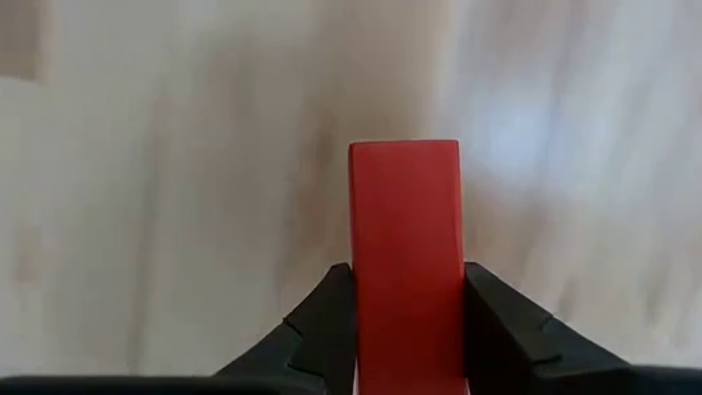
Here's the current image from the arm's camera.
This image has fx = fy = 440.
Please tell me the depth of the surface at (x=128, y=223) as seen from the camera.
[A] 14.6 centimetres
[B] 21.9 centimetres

[A]

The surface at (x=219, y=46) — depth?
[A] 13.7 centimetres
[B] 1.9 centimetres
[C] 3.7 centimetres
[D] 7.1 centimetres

[A]

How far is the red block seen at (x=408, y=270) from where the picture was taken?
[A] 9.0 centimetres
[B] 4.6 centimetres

[A]

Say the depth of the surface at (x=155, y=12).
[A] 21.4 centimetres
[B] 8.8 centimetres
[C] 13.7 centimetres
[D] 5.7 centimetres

[C]

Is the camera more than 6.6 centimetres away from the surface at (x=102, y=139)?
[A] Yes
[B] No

[A]

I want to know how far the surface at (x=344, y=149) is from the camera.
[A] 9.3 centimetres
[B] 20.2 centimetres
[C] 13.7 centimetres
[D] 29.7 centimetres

[C]

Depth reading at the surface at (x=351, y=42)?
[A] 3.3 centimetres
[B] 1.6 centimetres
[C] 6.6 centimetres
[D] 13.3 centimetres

[D]

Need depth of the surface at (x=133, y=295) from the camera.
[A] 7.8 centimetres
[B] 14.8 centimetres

[B]

